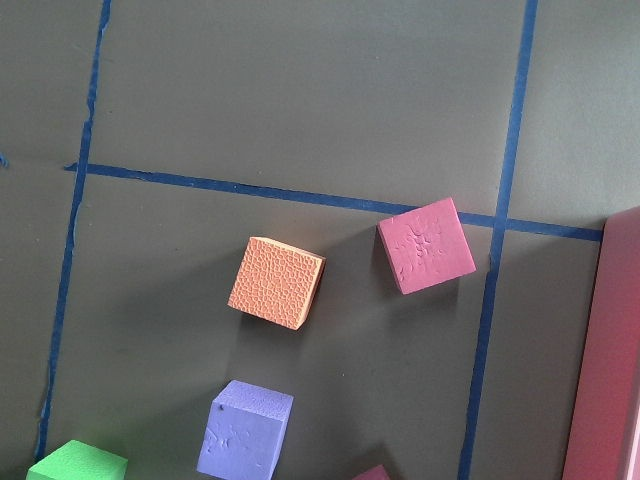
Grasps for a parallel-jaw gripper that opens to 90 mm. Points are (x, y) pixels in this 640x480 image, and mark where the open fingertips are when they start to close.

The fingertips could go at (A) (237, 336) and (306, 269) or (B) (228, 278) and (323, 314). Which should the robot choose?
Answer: B

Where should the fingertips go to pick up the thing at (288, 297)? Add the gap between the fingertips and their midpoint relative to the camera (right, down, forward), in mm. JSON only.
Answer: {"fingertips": [[236, 265], [325, 295]], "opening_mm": 82, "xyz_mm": [-35, 36, 399]}

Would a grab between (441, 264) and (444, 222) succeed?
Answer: No

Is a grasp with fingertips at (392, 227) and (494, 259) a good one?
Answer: No

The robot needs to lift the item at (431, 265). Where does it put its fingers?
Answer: [[376, 261], [469, 230]]

